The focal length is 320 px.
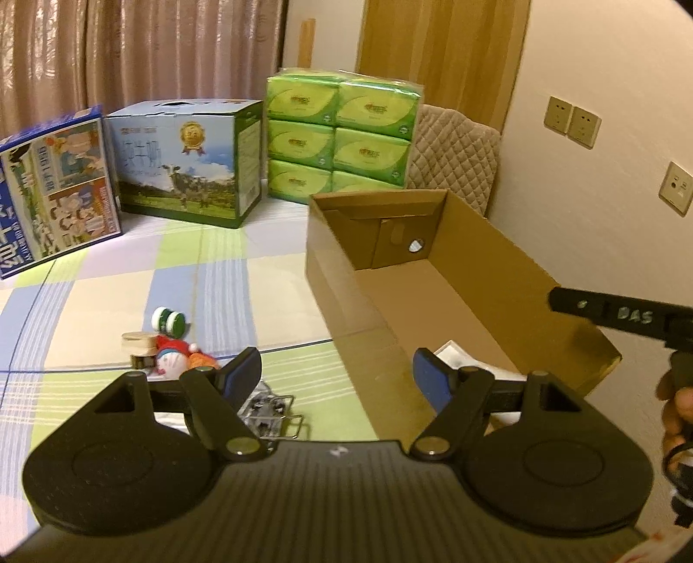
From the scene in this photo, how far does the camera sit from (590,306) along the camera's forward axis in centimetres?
17.0

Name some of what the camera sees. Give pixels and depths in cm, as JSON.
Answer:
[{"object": "checked cloth", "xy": [130, 303], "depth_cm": 37.9}]

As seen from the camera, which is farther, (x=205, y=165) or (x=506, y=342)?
(x=205, y=165)

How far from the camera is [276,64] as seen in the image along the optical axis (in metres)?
1.182

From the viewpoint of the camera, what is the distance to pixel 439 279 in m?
0.493

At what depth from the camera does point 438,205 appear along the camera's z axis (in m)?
0.463

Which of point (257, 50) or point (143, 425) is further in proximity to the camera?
point (257, 50)

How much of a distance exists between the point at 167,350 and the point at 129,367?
7.8 cm

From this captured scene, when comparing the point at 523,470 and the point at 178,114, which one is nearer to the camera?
the point at 523,470

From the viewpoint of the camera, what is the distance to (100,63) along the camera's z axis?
0.828m

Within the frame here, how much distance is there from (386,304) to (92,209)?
50.5 centimetres

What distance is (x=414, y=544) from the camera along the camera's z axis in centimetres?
3.5

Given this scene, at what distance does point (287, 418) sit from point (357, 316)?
12.6 cm

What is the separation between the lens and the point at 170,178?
0.487m

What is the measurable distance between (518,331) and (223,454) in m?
0.397

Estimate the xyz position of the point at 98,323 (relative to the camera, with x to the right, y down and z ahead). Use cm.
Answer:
(-32.2, 6.5, 34.2)

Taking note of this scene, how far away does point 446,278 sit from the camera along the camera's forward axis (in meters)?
0.492

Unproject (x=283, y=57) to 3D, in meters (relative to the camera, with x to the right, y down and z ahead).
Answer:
(-0.239, -0.941, 1.162)
